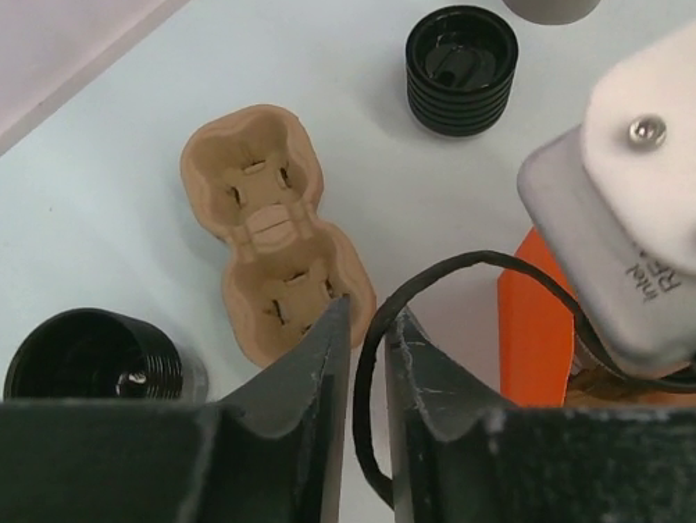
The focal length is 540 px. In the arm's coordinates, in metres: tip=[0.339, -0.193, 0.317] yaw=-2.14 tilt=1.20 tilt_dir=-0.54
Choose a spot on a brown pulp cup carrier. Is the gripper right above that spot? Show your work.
Brown pulp cup carrier: pixel (250, 167)
Spot straight below the gripper: (398, 386)
Gap right in the picture ≈ -0.124 m
Gap up in the picture ≈ 0.183 m
Picture right, in the arm's axes = (cos(yaw), sin(yaw)) = (cos(-2.14), sin(-2.14)) = (-0.539, -0.842)
Picture up, in the arm's axes = (-sin(yaw), cos(yaw)) = (0.842, -0.539)
Move = gap right × picture right + gap up × picture up = -0.124 × (-0.539, -0.842) + 0.183 × (0.842, -0.539) = (0.221, 0.006) m
Target = tip + move = (0.339, -0.193) + (0.221, 0.006) = (0.560, -0.187) m
Distance to move = √(0.221² + 0.006²) = 0.221 m
Lined up (within 0.02 m)? 0.221 ≥ 0.02, so no
